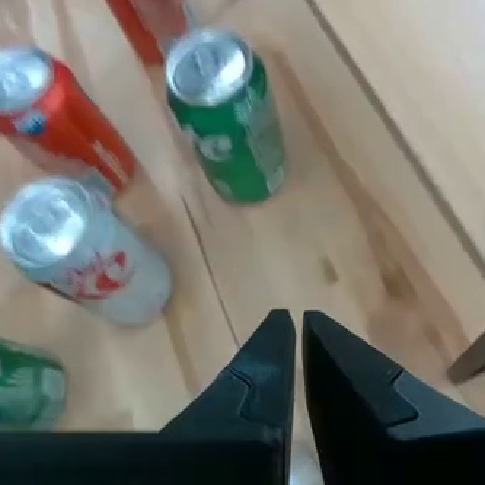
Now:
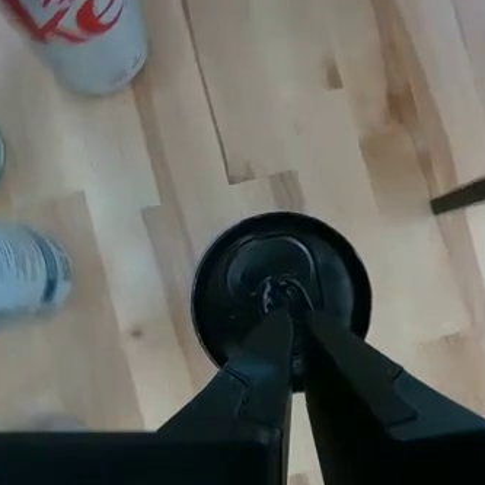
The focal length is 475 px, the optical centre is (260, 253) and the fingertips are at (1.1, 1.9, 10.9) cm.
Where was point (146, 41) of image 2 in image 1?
[170, 277]
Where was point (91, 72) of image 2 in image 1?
[123, 312]
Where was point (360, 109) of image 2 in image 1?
[359, 295]
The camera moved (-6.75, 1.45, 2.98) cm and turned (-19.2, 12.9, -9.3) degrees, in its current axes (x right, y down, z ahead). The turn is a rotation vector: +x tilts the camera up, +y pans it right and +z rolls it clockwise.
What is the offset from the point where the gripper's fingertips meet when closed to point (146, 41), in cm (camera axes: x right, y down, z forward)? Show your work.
In image 1: (170, 277)
Lens distortion: small
Without the rotation = (170, 277) rotated by (19.2, -12.9, 9.3) degrees = (55, 83)
Parallax in x = 55 − 146 = -91 px
Pixels from centre = 55 − 260 = -205 px
Depth = (focal length × move right − pixels from centre × move ahead) ÷ parallax = (475 × (-6.75) − (-205) × 2.98) ÷ (-91) = (-3206.25 − (-610.9)) ÷ (-91) = -2595.35 ÷ (-91) = 28.5 cm
Right of the camera = (x − centre x) × depth ÷ focal length = (146 − 260) × 28.5 ÷ 475 = -6.8 cm
Down from the camera = (y − centre y) × depth ÷ focal length = (41 − 253) × 28.5 ÷ 475 = -12.7 cm
From the fingertips = (right, down, depth) − fingertips = (-6.8, -12.7, 28.5) − (1.1, 1.9, 10.9) = (-7.9, -14.6, 17.6) cm
Between the fingers? no
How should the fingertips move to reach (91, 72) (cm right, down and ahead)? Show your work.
In image 1: (123, 312)
Lens distortion: small
Without the rotation = (123, 312) rotated by (19.2, -12.9, 9.3) degrees = (-4, 113)
Parallax in x = -4 − 91 = -95 px
Pixels from centre = -4 − 260 = -264 px
Depth = (focal length × move right − pixels from centre × move ahead) ÷ parallax = (475 × (-6.75) − (-264) × 2.98) ÷ (-95) = (-3206.25 − (-786.72)) ÷ (-95) = -2419.53 ÷ (-95) = 25.5 cm
Right of the camera ≈ -9.2 cm
Down from the camera ≈ -9.8 cm
From the fingertips = (right, down, depth) − fingertips = (-9.2, -9.8, 25.5) − (1.1, 1.9, 10.9) = (-10.3, -11.7, 14.6) cm
Between the fingers? no
